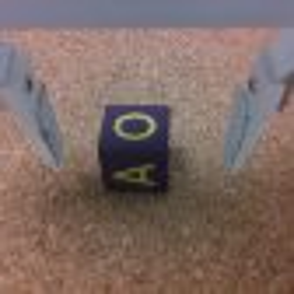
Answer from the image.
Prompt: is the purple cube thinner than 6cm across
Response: Yes.

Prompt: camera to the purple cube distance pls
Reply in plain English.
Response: Depth: 16.0cm.

